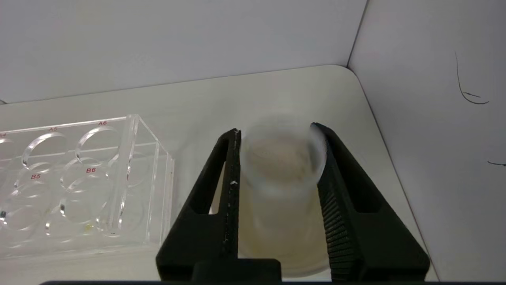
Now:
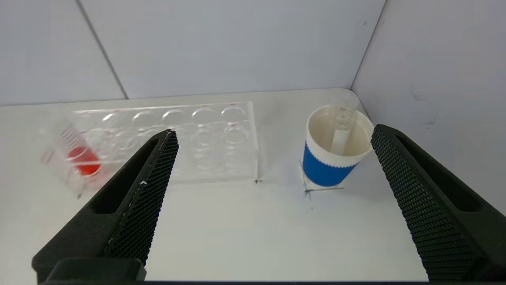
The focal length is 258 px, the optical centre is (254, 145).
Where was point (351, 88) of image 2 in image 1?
[347, 65]
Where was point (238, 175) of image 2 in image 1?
[139, 238]
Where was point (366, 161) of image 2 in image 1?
hidden
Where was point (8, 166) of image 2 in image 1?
out of view
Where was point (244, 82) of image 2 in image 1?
[170, 68]
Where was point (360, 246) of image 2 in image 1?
out of view
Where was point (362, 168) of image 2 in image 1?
hidden
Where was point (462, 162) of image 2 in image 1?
out of view
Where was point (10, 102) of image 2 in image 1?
out of view
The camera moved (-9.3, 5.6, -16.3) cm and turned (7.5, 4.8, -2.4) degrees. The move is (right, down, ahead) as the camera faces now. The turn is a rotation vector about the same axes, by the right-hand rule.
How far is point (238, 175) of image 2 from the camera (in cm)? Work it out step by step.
In image 1: (139, 238)
Lens distortion: small
Without the rotation = (139, 238) rotated by (-7.5, -4.8, 2.4) degrees = (99, 278)
Shift in x = 99 - 238 = -139 px
Pixels from centre = 99 - 254 = -155 px
Depth = (focal length · move right - pixels from centre · move ahead) / shift = (258 · (-9.3) - (-155) · (-16.3)) / (-139) = (-2399.4 - 2526.5) / (-139) = -4925.9 / (-139) = 35.4 cm
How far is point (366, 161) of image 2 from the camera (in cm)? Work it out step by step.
In image 1: hidden, so can't triangulate
Depth ≈ 37.2 cm
